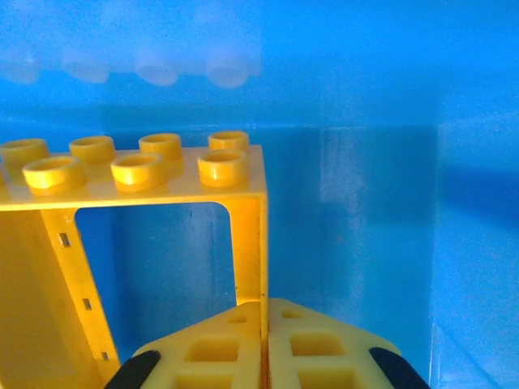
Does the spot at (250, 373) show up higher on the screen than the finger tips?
no
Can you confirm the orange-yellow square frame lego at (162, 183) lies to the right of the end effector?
no
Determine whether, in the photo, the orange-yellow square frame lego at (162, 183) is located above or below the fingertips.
above
